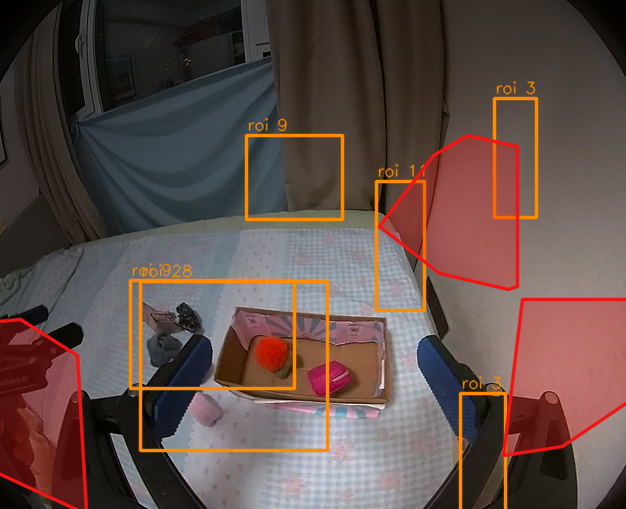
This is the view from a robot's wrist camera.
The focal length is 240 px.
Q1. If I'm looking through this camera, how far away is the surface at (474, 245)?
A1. About 56.3 centimeters.

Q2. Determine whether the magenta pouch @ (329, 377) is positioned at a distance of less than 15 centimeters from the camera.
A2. No

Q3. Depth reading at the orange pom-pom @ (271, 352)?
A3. 45.4 centimeters or so.

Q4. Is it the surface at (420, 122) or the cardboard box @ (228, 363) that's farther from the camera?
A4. That would be the surface at (420, 122).

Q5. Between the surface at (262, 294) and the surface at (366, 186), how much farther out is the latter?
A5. Roughly 19.5 centimeters.

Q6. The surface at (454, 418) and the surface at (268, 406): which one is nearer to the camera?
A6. The surface at (454, 418) is closest.

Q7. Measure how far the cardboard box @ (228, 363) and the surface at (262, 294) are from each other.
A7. approx 24.7 centimeters

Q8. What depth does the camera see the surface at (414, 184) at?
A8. Somewhere near 79.9 centimeters.

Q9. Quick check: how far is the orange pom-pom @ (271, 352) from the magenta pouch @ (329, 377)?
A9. My estimate is 13.8 centimeters.

